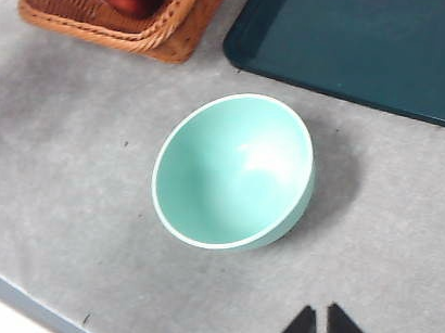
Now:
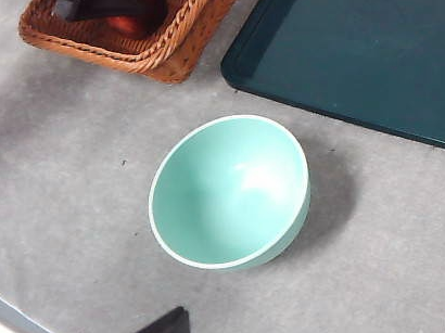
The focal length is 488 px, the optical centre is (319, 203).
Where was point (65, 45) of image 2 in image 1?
[65, 24]
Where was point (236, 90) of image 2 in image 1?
[238, 70]
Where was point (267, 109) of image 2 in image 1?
[270, 88]
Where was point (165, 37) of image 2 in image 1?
[166, 16]
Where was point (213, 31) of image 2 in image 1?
[215, 10]
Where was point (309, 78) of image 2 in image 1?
[313, 57]
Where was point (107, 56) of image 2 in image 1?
[108, 36]
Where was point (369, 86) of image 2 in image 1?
[374, 65]
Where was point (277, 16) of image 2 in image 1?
out of view
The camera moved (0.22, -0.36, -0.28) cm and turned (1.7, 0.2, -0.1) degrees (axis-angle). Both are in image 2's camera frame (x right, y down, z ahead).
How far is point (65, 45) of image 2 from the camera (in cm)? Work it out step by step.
Match in image 1: (65, 24)
Lens distortion: small
Without the rotation = (65, 24) rotated by (-1.7, -0.2, 0.1) degrees = (66, 40)
Parallax in y = 40 − 45 = -5 px, too small to triangulate
Depth by eye ≈ 44.7 cm
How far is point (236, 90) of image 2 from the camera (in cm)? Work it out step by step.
Match in image 1: (238, 70)
Lens distortion: small
Without the rotation = (238, 70) rotated by (-1.7, -0.2, 0.1) degrees = (237, 85)
Parallax in y = 85 − 90 = -5 px, too small to triangulate
Depth by eye ≈ 45.4 cm
